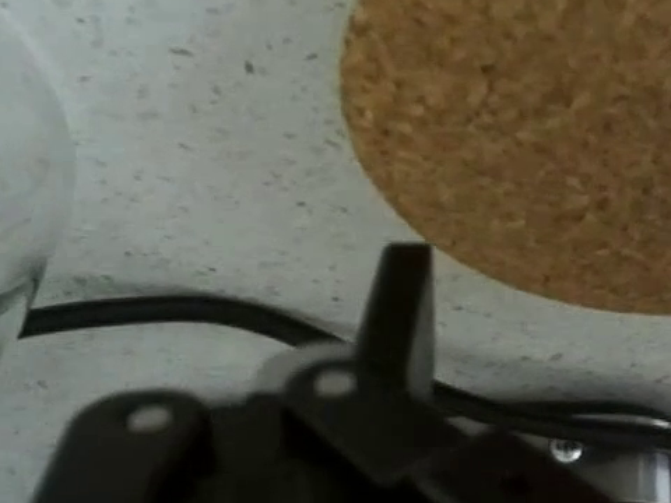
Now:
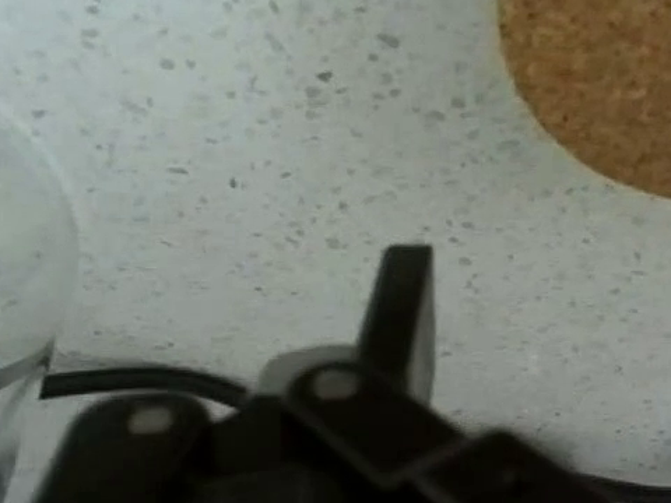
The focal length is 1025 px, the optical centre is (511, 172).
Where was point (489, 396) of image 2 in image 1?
[593, 338]
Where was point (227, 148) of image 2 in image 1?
[234, 21]
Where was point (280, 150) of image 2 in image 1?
[299, 22]
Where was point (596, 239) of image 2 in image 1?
out of view
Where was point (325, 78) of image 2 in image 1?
out of view
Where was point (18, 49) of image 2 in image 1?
out of view
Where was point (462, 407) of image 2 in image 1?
[560, 350]
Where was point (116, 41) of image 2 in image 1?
out of view
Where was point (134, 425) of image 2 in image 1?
on the gripper
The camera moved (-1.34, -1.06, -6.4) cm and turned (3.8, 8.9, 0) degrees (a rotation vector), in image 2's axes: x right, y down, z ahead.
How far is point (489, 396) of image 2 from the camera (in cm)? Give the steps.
Match in image 1: (593, 338)
Lens distortion: small
Corrected for the turn = (593, 338) rotated by (-3.8, -8.9, 0) degrees = (433, 409)
Shift in x = 433 - 489 = -56 px
Pixels from centre = 433 - 511 = -78 px
Depth = (focal length × move right - pixels from centre × move ahead) / shift = (1025 × (-1.34) - (-78) × (-6.4)) / (-56) = (-1373.5 - 499.2) / (-56) = -1872.7 / (-56) = 33.4 cm
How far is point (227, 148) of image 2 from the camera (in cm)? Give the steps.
Match in image 1: (234, 21)
Lens distortion: small
Corrected for the turn = (234, 21) rotated by (-3.8, -8.9, 0) degrees = (57, 83)
Shift in x = 57 - 227 = -170 px
Pixels from centre = 57 - 511 = -454 px
Depth = (focal length × move right - pixels from centre × move ahead) / shift = (1025 × (-1.34) - (-454) × (-6.4)) / (-170) = (-1373.5 - 2905.6) / (-170) = -4279.1 / (-170) = 25.2 cm
